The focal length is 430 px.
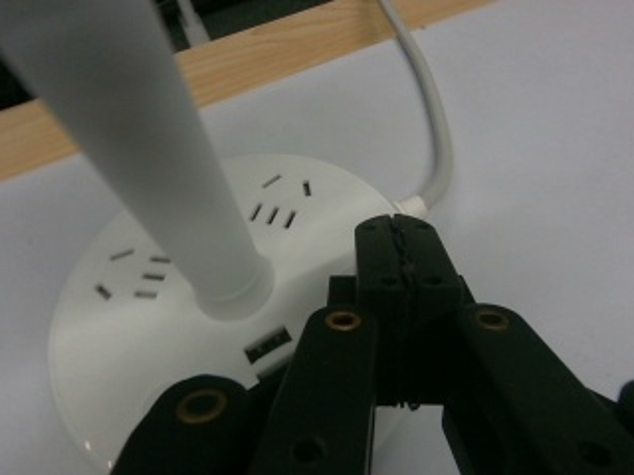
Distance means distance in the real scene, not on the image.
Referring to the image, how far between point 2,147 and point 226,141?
0.146m

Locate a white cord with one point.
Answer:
(438, 127)

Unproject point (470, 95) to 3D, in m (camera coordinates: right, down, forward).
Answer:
(0.079, -0.072, 0.214)

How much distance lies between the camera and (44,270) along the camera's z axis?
7.40 inches

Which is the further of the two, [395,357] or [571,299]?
[571,299]

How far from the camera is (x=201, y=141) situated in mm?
89

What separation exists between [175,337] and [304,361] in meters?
0.077

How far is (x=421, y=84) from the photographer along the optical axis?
8.73 inches

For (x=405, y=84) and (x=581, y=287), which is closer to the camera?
(x=581, y=287)

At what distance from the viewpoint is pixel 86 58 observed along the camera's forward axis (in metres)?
0.064

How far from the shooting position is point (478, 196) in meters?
0.178

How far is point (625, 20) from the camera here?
0.232 meters

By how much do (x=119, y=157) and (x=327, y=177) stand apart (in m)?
0.086

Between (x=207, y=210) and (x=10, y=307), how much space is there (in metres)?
0.132

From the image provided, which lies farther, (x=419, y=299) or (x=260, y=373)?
(x=260, y=373)

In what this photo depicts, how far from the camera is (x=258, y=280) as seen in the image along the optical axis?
0.125 metres

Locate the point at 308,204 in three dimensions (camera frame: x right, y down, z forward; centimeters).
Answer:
(-0.3, -1.1, 14.9)

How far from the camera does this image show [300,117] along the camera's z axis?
0.721 ft
